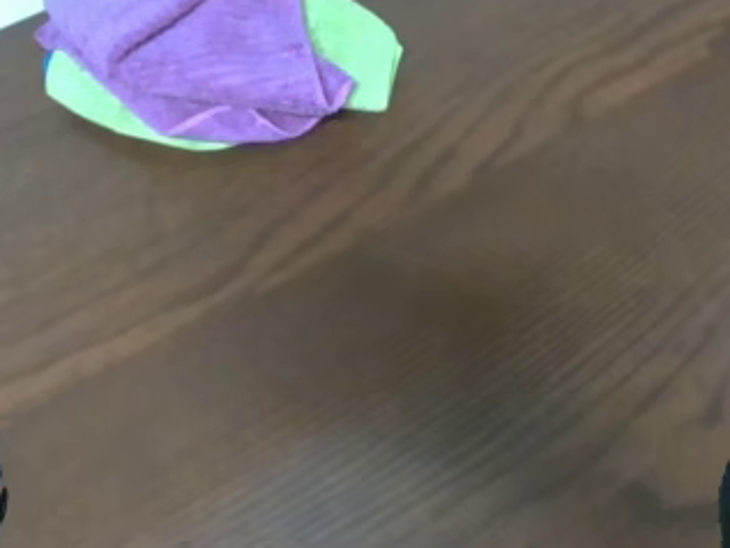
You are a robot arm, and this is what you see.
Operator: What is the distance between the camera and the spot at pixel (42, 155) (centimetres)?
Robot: From where the picture was taken, the spot at pixel (42, 155) is about 49.4 centimetres away.
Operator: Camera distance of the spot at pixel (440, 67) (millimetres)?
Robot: Along the camera's viewing axis, the spot at pixel (440, 67) is 491 millimetres out.
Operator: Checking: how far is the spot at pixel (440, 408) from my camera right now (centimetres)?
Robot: Measured from the camera, the spot at pixel (440, 408) is 36.1 centimetres away.
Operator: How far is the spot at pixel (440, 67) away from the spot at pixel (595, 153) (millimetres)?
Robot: The estimated distance from the spot at pixel (595, 153) to the spot at pixel (440, 67) is 121 millimetres.
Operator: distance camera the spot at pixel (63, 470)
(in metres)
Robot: Looking through the camera, the spot at pixel (63, 470) is about 0.369 metres away.
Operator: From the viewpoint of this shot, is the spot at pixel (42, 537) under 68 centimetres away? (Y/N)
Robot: Y
